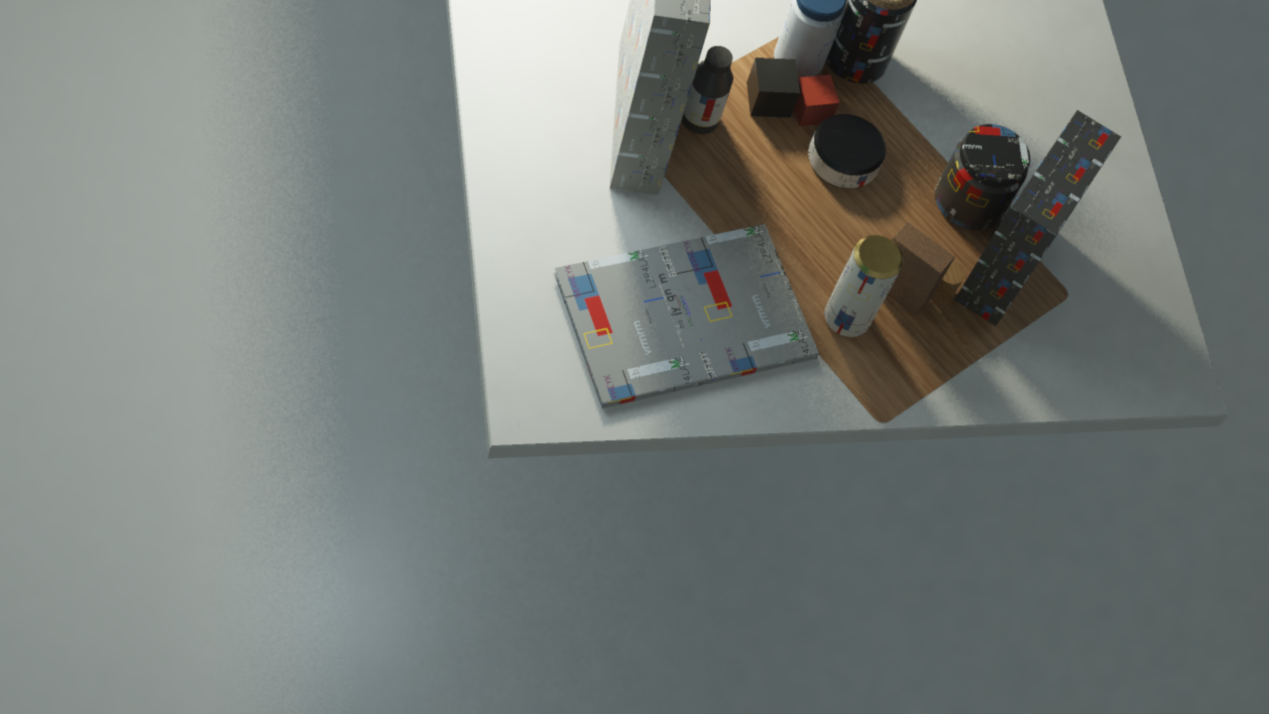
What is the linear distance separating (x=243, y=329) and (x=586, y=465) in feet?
1.82

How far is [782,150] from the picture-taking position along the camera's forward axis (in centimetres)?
209.3

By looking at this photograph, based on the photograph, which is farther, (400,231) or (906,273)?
(400,231)

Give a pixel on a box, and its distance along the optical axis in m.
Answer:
(1037,216), 1.863 m

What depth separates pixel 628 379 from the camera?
6.255 feet

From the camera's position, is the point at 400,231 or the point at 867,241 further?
the point at 400,231

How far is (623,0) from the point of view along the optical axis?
7.095ft

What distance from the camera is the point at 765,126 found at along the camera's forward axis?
6.909ft

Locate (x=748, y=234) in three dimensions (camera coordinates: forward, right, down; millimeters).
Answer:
(2017, 126, -136)

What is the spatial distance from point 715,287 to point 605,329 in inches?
5.37

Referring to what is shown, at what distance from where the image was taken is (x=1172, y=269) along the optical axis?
6.886ft

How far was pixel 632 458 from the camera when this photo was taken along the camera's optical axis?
8.940 feet

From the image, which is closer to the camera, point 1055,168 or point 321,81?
point 1055,168

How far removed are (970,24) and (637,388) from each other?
2.245ft

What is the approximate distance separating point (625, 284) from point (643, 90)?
0.711 feet

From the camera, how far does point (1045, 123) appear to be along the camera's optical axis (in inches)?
85.55

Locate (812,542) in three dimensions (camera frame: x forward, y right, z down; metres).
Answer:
(2.705, 0.265, 0.277)

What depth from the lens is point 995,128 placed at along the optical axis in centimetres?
202.7
